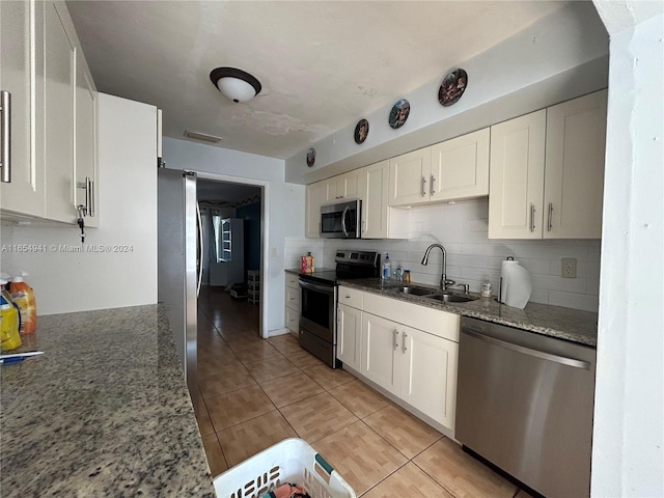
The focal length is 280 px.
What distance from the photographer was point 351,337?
8.38ft

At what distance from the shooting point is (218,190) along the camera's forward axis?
18.2 feet

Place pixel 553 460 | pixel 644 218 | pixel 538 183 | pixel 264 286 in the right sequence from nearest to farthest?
pixel 644 218 < pixel 553 460 < pixel 538 183 < pixel 264 286

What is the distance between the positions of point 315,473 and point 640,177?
5.24ft

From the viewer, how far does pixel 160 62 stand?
1.68 m

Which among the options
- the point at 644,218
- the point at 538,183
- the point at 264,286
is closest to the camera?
the point at 644,218

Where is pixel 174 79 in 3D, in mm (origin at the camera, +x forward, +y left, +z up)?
(1854, 1049, 1132)

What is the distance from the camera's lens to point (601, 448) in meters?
1.00

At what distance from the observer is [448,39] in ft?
4.75

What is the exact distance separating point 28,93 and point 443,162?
2.08 meters

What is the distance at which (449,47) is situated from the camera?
1.50 meters

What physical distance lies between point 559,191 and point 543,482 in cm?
144

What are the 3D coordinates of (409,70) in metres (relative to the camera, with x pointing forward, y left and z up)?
(1.70, -0.47, 1.10)

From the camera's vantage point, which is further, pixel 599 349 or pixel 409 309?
pixel 409 309

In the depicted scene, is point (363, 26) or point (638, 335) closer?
point (638, 335)

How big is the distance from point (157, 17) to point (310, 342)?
112 inches

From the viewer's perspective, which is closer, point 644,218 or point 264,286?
point 644,218

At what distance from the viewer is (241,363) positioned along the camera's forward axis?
2877 millimetres

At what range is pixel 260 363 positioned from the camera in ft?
9.45

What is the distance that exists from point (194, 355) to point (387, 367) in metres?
1.45

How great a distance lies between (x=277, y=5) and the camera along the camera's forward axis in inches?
49.7

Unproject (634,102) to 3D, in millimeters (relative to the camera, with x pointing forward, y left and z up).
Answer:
(928, -1011, 491)

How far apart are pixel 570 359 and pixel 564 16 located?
1.51 meters
